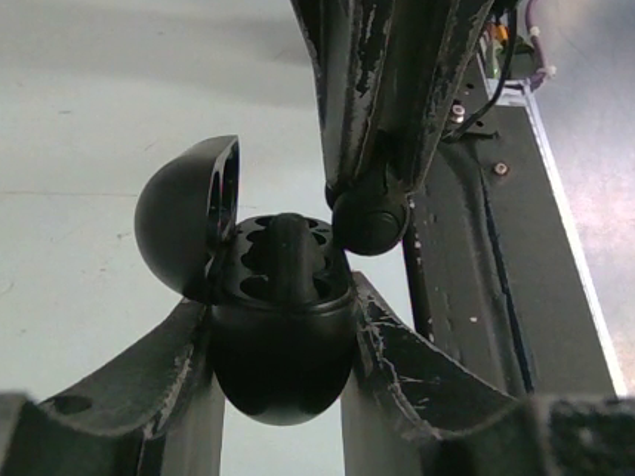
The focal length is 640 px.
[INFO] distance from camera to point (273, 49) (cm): 50
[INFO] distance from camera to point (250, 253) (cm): 12
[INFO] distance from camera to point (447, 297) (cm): 42
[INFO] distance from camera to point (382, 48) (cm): 11
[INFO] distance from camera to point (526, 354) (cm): 41
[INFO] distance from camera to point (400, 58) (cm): 11
